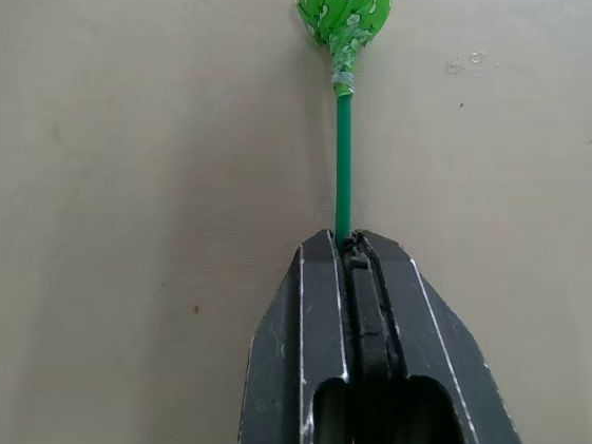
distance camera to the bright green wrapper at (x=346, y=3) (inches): 4.1
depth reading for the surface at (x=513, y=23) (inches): 4.9
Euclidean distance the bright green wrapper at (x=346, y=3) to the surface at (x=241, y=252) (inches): 2.7
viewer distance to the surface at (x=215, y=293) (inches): 3.9
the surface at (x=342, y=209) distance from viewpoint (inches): 3.7
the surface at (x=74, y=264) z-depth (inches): 4.0
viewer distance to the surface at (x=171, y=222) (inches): 4.1
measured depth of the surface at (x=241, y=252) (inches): 4.0
